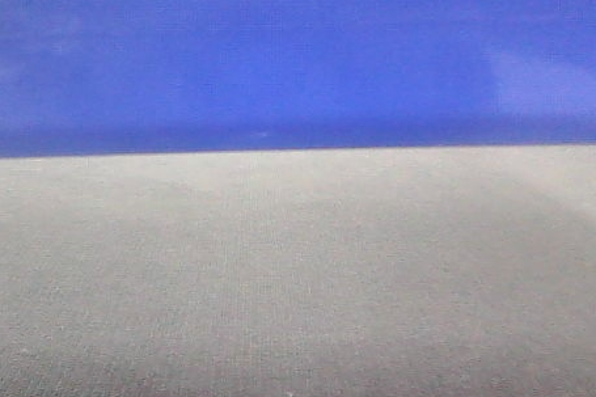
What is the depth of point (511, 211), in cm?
56.2
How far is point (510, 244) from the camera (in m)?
0.496
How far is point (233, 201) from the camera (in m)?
0.613
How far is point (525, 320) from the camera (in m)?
0.384
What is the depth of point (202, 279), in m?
0.454
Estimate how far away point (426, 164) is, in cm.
70.5
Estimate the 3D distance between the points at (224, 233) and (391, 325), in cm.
20.0
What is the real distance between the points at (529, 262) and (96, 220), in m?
0.355
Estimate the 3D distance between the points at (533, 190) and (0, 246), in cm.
48.3
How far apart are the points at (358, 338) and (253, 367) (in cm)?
6.7
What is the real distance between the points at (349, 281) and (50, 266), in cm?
21.7
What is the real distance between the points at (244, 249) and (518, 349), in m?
0.222
